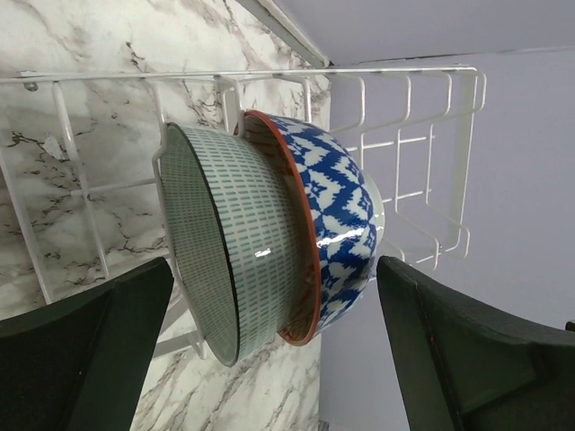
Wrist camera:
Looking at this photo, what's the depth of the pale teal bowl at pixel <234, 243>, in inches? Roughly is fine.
5 inches

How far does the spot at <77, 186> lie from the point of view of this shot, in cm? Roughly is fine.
19 centimeters

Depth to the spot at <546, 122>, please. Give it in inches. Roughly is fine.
22 inches

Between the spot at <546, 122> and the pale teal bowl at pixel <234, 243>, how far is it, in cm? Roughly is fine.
63 centimeters

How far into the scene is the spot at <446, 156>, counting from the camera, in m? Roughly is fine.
0.62 meters

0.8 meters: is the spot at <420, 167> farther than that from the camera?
No

